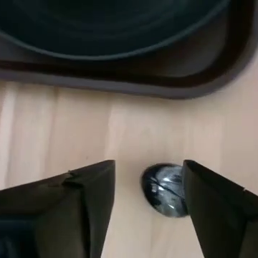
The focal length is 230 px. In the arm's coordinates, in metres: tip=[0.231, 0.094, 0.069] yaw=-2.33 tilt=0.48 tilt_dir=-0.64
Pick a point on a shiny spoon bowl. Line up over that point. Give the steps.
Shiny spoon bowl: at (164, 190)
Going straight down, the gripper lands at: (149, 168)
Gap right in the image ≈ 0.011 m
Gap up in the image ≈ -0.016 m
Image right, in the arm's axes = (cos(yaw), sin(yaw)) = (cos(-2.33), sin(-2.33)) = (-0.688, -0.725)
Image up, in the arm's axes = (-sin(yaw), cos(yaw)) = (0.725, -0.688)
Move = gap right * image right + gap up * image up = 0.011 * (-0.688, -0.725) + (-0.016) * (0.725, -0.688) = (-0.019, 0.003) m
Goal = tip + move = (0.231, 0.094) + (-0.019, 0.003) = (0.212, 0.097) m
Distance to move = sqrt((-0.019)^2 + 0.003^2) = 0.019 m
Lined up before moving (within 0.02 m)? 0.019 < 0.02, so yes
